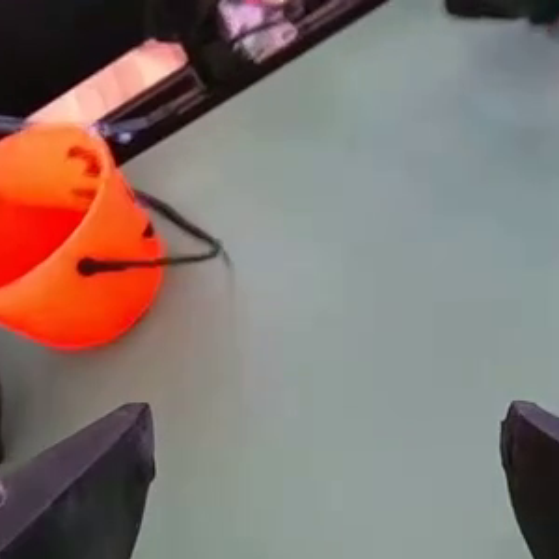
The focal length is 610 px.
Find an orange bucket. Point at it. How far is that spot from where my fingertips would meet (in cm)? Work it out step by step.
Where the fingertips would meet: pixel (339, 439), depth ≈ 10.9 cm
Orange bucket: pixel (36, 213), depth ≈ 57.9 cm
Forward = object depth − fingertip depth = 57.9 − 10.9 = 47.0 cm
Right of the fingertips ≈ -24.5 cm
Down from the fingertips ≈ -13.7 cm
Distance = √(forward² + right² + down²) = √(47.0² + (-24.5)² + (-13.7)²) = 54.7 cm
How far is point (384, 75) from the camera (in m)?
0.59
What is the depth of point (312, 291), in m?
0.51
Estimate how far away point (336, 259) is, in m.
0.52
